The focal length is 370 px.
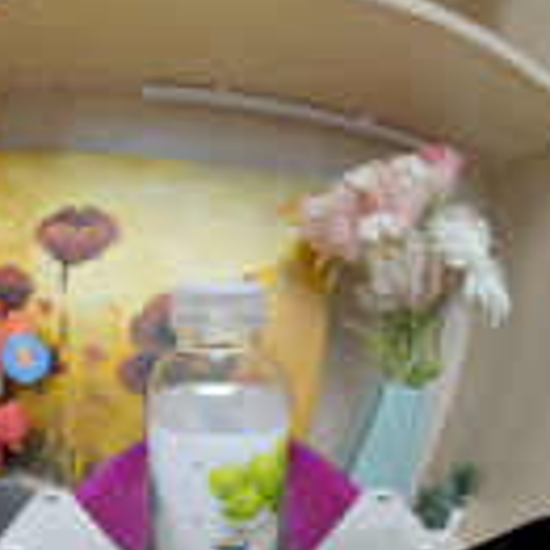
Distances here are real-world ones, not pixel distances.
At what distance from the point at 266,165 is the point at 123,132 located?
7.64 inches

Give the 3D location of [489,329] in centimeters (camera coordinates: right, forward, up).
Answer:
(30.0, 43.8, -6.9)

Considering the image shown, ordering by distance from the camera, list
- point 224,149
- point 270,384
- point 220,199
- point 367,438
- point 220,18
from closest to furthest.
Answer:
point 270,384 → point 220,18 → point 367,438 → point 220,199 → point 224,149

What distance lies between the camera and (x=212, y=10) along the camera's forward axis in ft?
0.820

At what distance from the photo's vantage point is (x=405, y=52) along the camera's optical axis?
0.270 m

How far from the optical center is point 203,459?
0.347 feet

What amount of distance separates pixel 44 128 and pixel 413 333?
1.753 feet

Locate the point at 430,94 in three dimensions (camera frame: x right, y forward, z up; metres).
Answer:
(0.174, 0.331, 0.191)

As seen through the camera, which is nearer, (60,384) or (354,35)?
(354,35)

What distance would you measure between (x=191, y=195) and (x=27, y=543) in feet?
1.246

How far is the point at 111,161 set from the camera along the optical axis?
1.305 ft

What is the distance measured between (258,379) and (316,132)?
41.0cm

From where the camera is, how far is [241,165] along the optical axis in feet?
1.465

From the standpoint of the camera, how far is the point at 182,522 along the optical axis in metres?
0.105

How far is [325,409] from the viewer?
457mm

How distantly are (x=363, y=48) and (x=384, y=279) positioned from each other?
0.211 metres

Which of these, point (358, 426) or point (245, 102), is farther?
point (245, 102)

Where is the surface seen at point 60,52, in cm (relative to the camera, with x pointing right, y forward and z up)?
(-22.6, 30.4, 25.9)

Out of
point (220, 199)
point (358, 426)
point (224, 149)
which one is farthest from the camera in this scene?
point (224, 149)

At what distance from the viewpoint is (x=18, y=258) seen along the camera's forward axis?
35.7 cm

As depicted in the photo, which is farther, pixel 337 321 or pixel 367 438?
pixel 337 321

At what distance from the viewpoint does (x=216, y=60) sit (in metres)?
0.344

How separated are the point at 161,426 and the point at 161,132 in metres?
0.417
